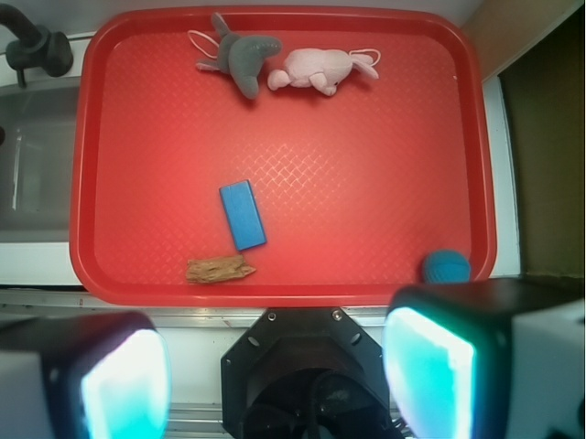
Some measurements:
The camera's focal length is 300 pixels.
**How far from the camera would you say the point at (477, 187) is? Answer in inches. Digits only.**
12.2

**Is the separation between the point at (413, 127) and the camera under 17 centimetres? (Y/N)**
N.

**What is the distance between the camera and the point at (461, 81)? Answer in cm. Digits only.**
32.3

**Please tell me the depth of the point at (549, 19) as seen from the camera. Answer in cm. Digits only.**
22.1

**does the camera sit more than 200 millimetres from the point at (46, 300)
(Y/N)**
Y.

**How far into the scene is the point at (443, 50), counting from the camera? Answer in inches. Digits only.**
13.0

